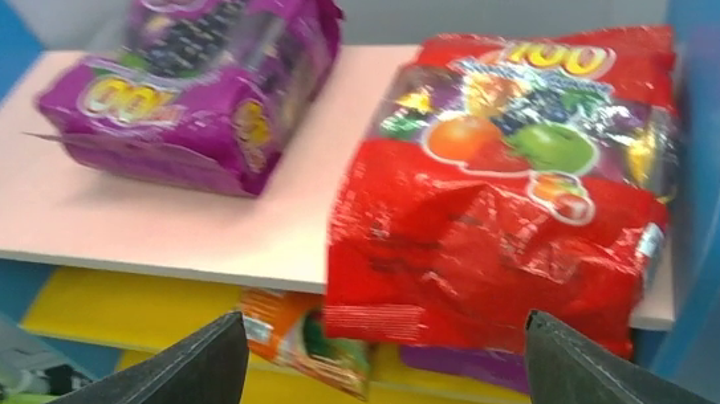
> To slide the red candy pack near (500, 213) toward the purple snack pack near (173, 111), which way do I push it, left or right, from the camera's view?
left
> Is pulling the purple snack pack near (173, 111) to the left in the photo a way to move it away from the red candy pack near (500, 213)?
yes
